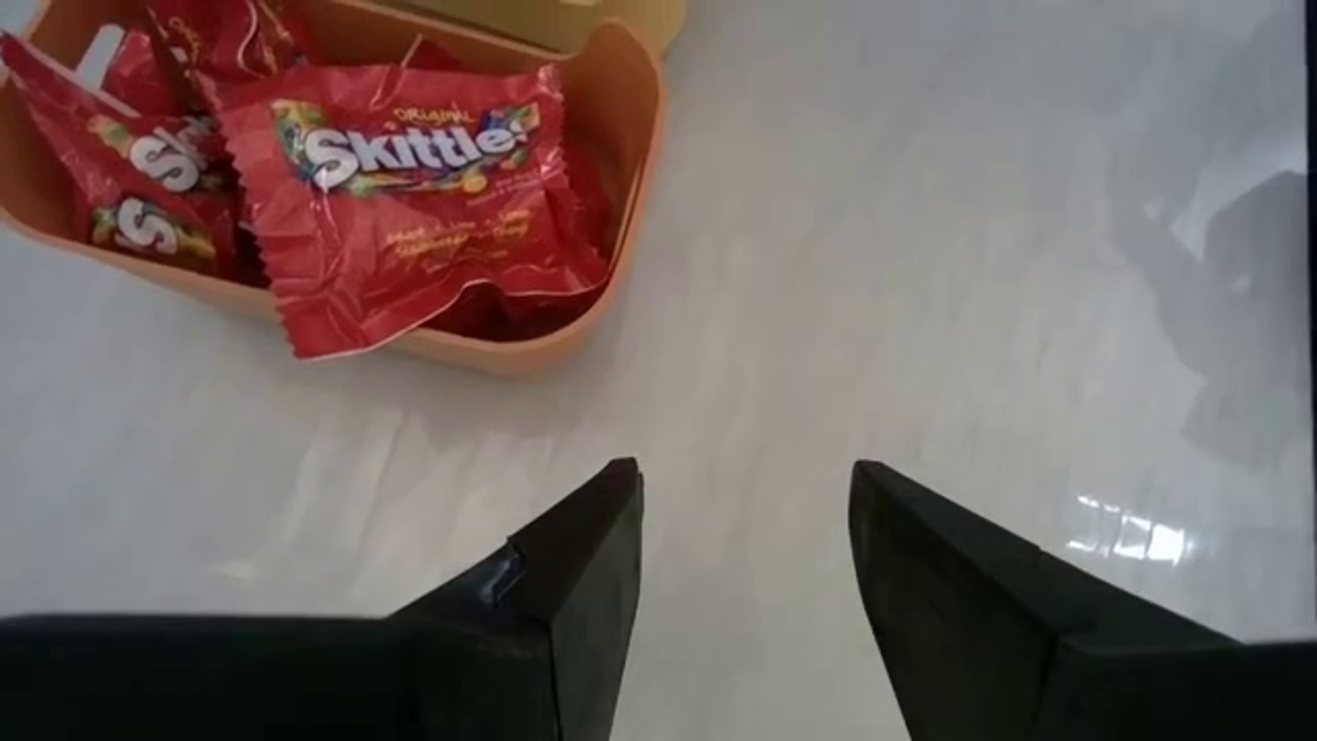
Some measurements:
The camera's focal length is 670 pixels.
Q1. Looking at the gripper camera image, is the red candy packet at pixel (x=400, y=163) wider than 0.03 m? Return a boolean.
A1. true

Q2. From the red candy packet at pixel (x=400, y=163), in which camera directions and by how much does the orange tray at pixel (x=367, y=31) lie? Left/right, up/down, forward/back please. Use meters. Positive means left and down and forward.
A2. (+0.029, -0.055, +0.046)

